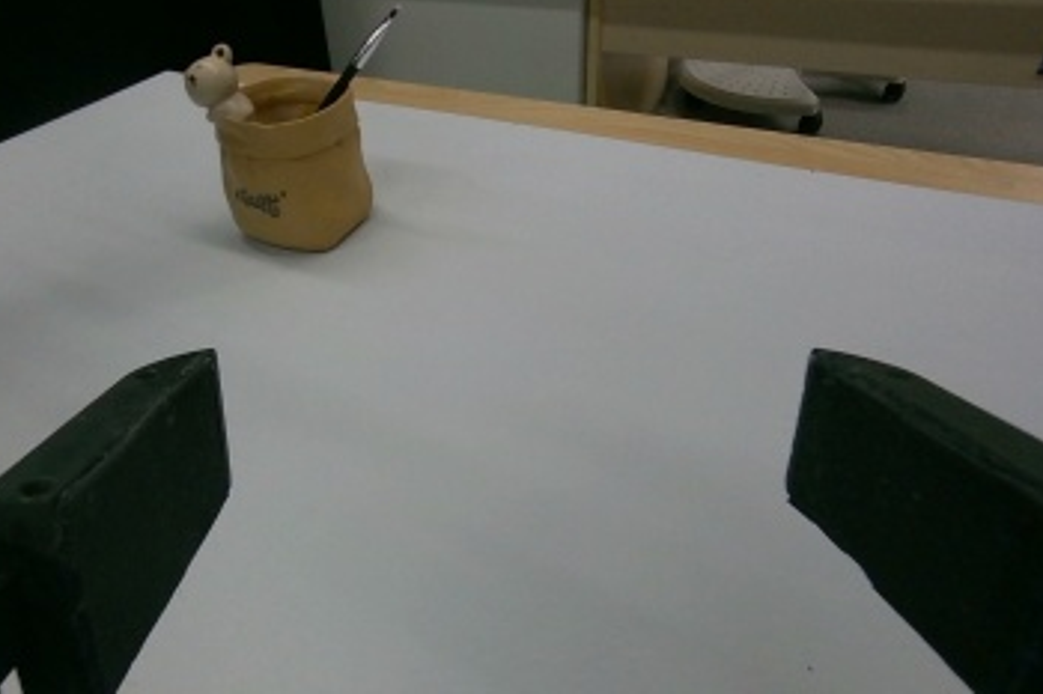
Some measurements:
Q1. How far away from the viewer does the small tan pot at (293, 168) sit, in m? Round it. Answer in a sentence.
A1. In this image, the depth of the small tan pot at (293, 168) is roughly 0.33 m.

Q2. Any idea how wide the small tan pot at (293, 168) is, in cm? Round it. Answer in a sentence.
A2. The small tan pot at (293, 168) is approximately 7 cm in width.

